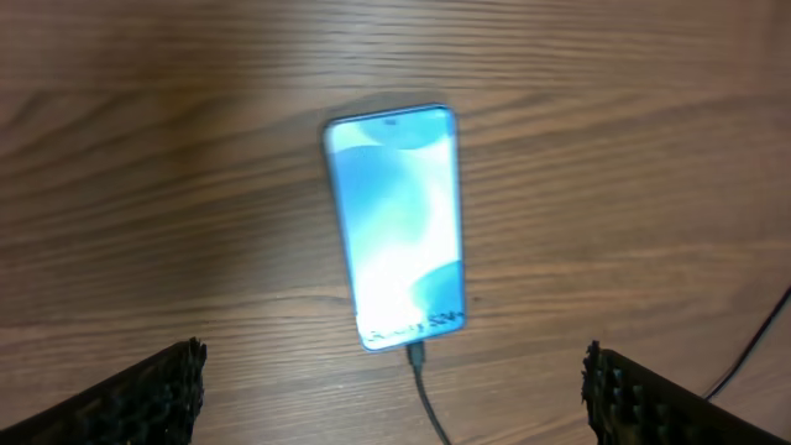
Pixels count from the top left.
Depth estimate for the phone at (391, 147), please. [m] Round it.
Roughly 0.23 metres.

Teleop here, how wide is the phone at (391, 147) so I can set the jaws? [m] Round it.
The phone at (391, 147): about 0.08 metres.

